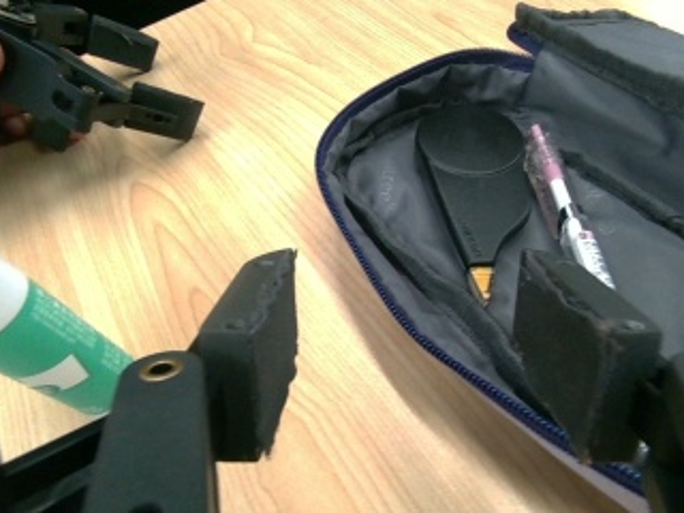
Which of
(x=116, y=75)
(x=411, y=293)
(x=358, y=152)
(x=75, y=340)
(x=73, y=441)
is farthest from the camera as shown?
(x=116, y=75)

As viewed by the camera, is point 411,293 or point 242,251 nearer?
point 411,293

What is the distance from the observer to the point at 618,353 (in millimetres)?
67

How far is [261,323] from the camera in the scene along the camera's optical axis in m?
0.074

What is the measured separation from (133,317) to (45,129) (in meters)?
0.117

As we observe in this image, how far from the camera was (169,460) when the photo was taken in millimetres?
52

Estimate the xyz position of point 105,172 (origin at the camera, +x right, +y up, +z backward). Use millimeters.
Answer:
(-136, 49, -276)

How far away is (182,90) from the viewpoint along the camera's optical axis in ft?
1.025

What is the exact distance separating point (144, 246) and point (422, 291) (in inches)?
5.54

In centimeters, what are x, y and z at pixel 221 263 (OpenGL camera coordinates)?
(-5.5, -0.3, -21.9)

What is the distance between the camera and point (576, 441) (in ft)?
0.251

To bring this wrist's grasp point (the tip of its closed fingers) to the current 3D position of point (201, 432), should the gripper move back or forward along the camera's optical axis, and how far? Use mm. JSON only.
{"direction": "back", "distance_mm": 56}

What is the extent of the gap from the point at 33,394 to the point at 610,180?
0.840 ft

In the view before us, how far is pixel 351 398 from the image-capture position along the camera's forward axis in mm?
170

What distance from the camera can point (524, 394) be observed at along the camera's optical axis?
0.493ft

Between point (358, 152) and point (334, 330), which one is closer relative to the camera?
point (334, 330)

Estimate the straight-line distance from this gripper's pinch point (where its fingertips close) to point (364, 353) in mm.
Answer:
74

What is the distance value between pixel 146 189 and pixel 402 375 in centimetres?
17.7

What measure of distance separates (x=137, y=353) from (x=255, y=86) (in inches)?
7.17

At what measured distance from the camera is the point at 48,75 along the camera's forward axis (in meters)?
0.213

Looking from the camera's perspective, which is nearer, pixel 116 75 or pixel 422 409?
pixel 422 409

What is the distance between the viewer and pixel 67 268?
0.236m

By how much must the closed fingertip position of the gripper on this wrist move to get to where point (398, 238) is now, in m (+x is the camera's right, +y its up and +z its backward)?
(0.008, 0.014, -0.080)

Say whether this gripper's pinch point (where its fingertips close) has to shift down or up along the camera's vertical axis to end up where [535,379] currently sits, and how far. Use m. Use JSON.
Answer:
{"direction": "down", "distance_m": 0.018}

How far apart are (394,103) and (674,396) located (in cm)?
17.8

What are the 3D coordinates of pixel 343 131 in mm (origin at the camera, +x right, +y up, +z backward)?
(1, 54, -200)

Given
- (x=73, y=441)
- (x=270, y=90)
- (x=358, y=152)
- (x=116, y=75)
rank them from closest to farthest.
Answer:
(x=73, y=441) → (x=358, y=152) → (x=270, y=90) → (x=116, y=75)
